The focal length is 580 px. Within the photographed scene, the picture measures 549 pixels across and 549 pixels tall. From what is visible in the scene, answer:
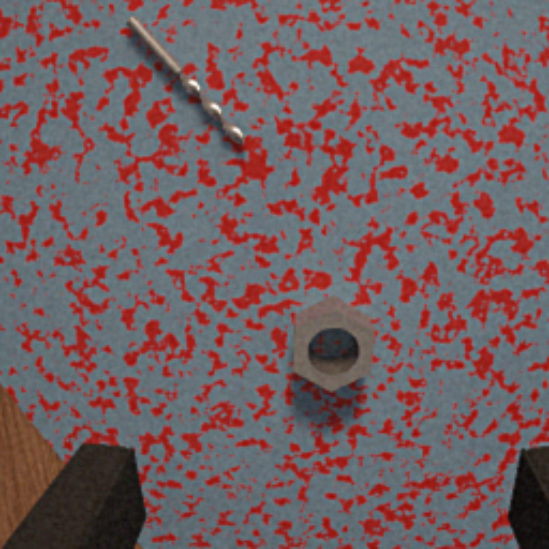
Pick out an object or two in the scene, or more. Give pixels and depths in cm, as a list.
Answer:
- nut (335, 365): 19.4 cm

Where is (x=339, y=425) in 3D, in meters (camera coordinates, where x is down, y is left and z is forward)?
(0.056, -0.024, 0.208)

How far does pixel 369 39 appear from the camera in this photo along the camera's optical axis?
16.9cm

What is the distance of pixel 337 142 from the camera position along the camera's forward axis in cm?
17.9

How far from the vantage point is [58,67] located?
0.17m

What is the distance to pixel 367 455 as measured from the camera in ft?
0.70

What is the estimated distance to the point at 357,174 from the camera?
18.2 cm

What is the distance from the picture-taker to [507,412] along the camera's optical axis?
0.20 m

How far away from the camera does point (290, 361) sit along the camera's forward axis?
7.93 inches

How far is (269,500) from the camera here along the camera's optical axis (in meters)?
0.22
